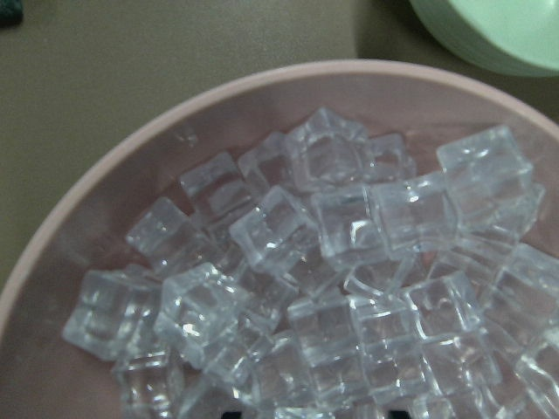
does the surface at (196,140) sit closer to the lens than the surface at (44,184) does
(yes/no) -> yes
Estimate how far from the lens the surface at (86,233) is. -> 0.111 metres
Measure the straight-line distance from the surface at (29,210) to the surface at (44,184). -> 0.014 metres
What depth does the camera see the surface at (516,254) at? -> 0.148 metres
At what distance from the camera does the surface at (205,232) appear? -> 0.144 metres
Please tell me the depth of the surface at (299,51) as seen from the camera. -> 0.204 metres
Tell me how far into the scene the surface at (29,210) sits, measured from the camera. -> 0.189 metres
